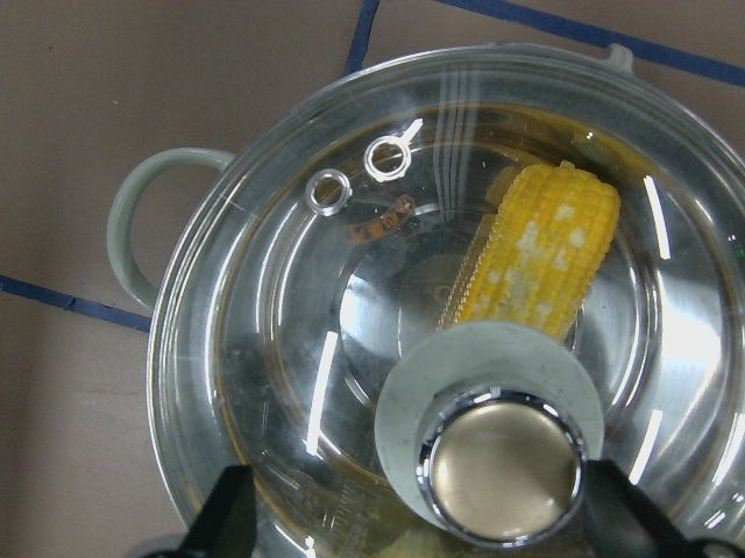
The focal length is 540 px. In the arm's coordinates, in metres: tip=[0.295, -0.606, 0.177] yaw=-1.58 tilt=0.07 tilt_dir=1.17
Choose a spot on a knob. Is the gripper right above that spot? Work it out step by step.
Knob: pixel (499, 471)
Where the gripper would land: (414, 473)
Gap right in the picture: about 0.022 m
Gap up in the picture: about 0.009 m
Picture right, in the arm's axes = (cos(yaw), sin(yaw)) = (cos(-1.58), sin(-1.58)) = (-0.009, -1.000)
Picture up, in the arm's axes = (-sin(yaw), cos(yaw)) = (1.000, -0.009)
Move = gap right * picture right + gap up * picture up = 0.022 * (-0.009, -1.000) + 0.009 * (1.000, -0.009) = (0.009, -0.022) m
Goal = tip + move = (0.295, -0.606) + (0.009, -0.022) = (0.304, -0.628) m
Distance to move = sqrt(0.009^2 + (-0.022)^2) = 0.024 m
Lined up (within 0.02 m)? 0.024 >= 0.02, so no
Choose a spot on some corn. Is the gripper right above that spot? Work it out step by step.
Corn: pixel (543, 249)
Where the gripper would land: (414, 473)
Gap right in the picture: about 0.055 m
Gap up in the picture: about 0.063 m
Picture right, in the arm's axes = (cos(yaw), sin(yaw)) = (cos(-1.58), sin(-1.58)) = (-0.009, -1.000)
Picture up, in the arm's axes = (-sin(yaw), cos(yaw)) = (1.000, -0.009)
Move = gap right * picture right + gap up * picture up = 0.055 * (-0.009, -1.000) + 0.063 * (1.000, -0.009) = (0.063, -0.056) m
Goal = tip + move = (0.295, -0.606) + (0.063, -0.056) = (0.358, -0.662) m
Distance to move = sqrt(0.063^2 + (-0.056)^2) = 0.084 m
Lined up (within 0.02 m)? 0.084 >= 0.02, so no
